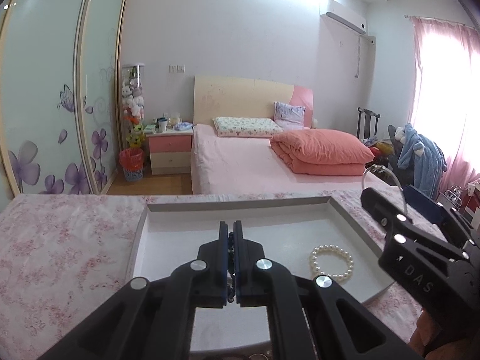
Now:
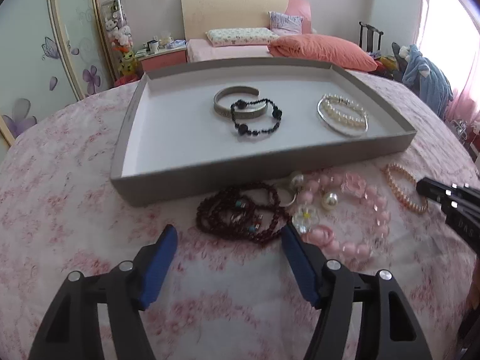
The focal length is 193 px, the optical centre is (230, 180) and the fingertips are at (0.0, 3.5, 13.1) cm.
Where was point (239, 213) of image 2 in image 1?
out of view
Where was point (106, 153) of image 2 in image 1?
[106, 288]
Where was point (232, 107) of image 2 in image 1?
[227, 275]
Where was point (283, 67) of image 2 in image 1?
[281, 208]
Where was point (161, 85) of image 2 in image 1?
[160, 218]
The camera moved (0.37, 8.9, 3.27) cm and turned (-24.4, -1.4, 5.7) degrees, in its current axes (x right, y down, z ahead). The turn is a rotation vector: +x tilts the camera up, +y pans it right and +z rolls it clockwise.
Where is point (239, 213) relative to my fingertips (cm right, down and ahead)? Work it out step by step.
Match in image 1: out of view, so can't triangulate
Estimated depth ≈ 12.8 cm
Right of the camera = (x - centre x) * depth / focal length = (239 - 230) * 12.8 / 193 = 0.6 cm
Down from the camera = (y - centre y) * depth / focal length = (213 - 180) * 12.8 / 193 = 2.2 cm
Offset = (right, down, depth) - fingertips = (0.6, 2.2, 12.8) - (0.0, 3.5, 13.1) = (0.6, -1.3, -0.3) cm
Is that point where the fingertips would close? maybe
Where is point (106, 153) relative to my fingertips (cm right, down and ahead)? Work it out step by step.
Match in image 1: (106, 288)
Lens distortion: too large to triangulate
Estimated depth ≈ 17.6 cm
Right of the camera ≈ -13.4 cm
Down from the camera ≈ -2.9 cm
Offset = (right, down, depth) - fingertips = (-13.4, -2.9, 17.6) - (0.0, 3.5, 13.1) = (-13.4, -6.4, 4.5) cm
Is that point where the fingertips would close? no
